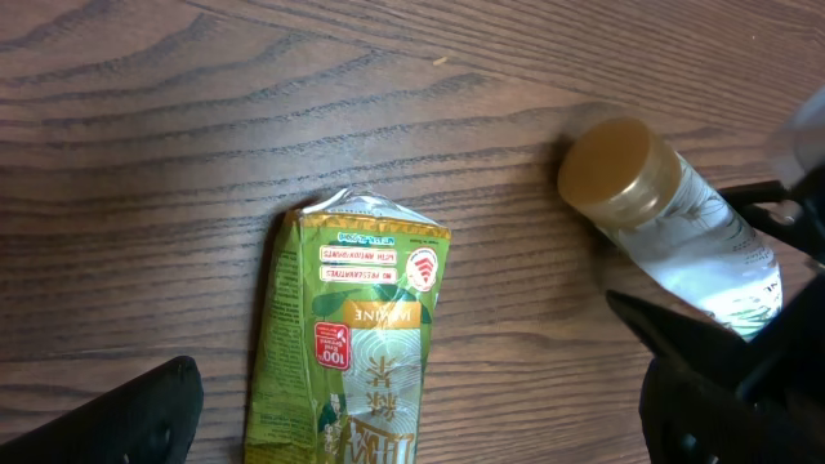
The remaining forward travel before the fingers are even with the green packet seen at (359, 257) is 0.044 m.
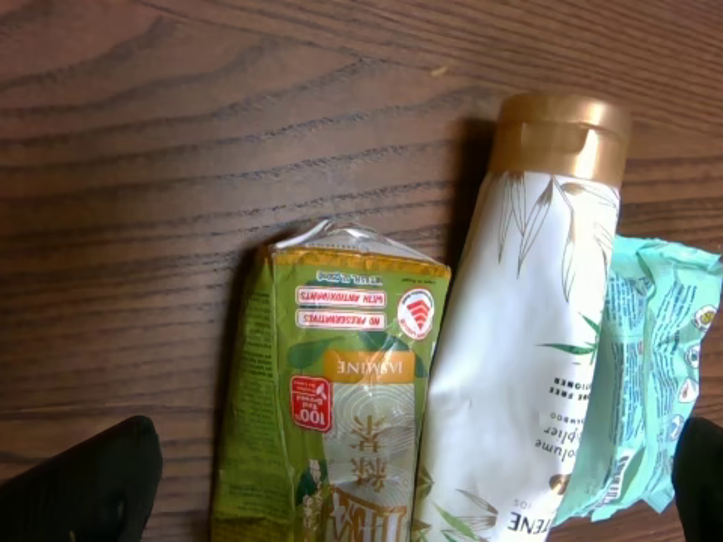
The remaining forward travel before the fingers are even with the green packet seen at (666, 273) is 0.113 m.
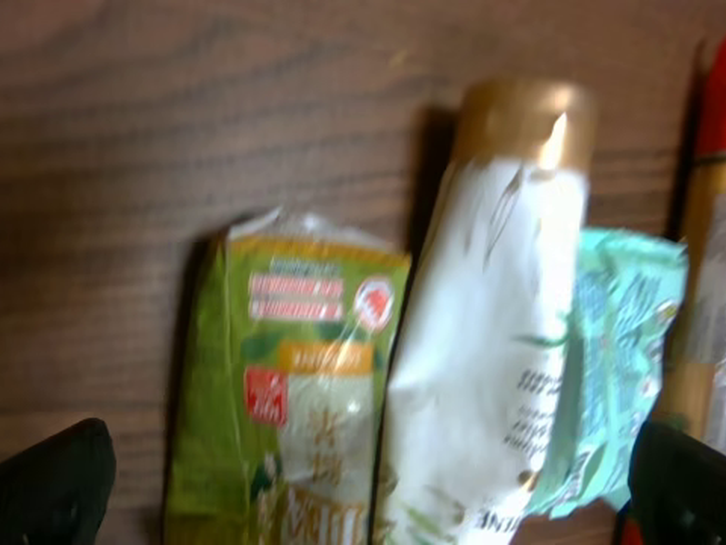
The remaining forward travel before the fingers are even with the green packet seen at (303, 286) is 0.044 m.
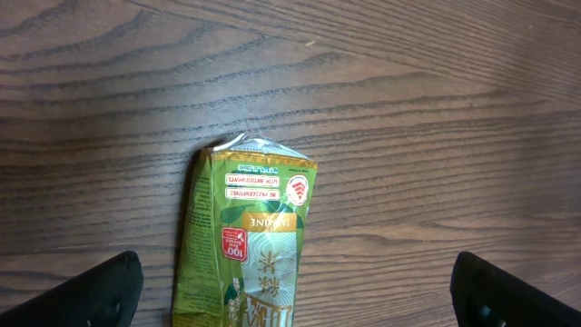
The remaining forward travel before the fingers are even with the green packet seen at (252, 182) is 0.043 m.
